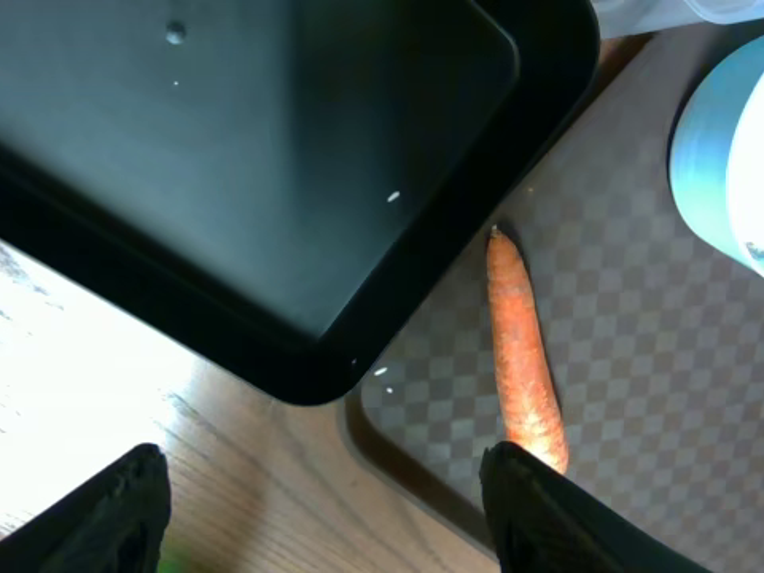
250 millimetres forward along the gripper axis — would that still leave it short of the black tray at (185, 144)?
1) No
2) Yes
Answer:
1) No
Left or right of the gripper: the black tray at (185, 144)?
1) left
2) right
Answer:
1) left
